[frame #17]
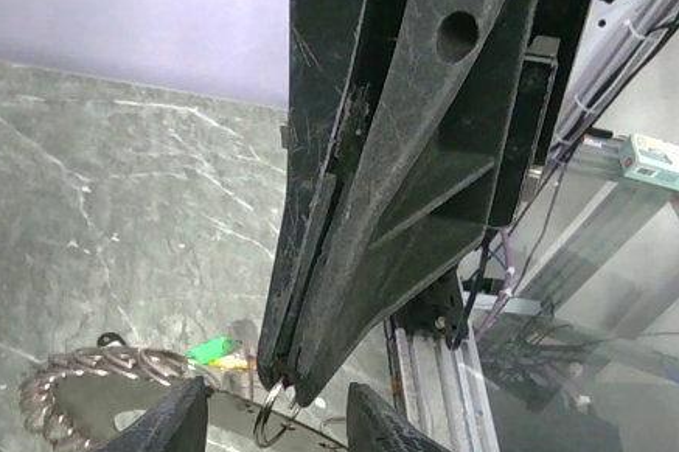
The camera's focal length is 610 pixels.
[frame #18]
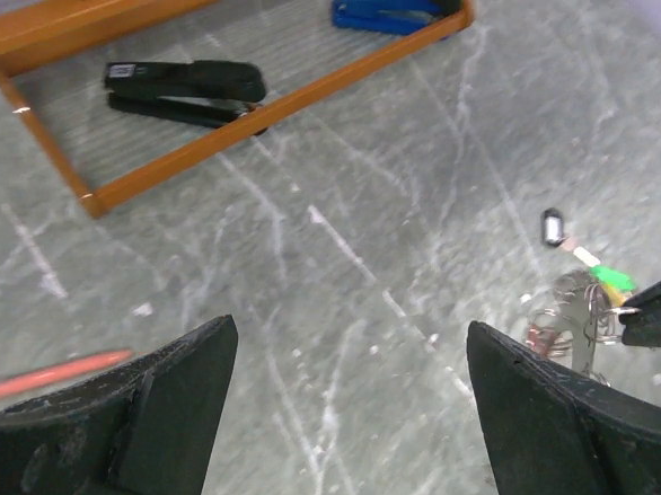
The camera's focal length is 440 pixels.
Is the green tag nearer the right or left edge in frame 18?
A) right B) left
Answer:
A
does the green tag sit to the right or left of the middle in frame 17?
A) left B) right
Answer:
A
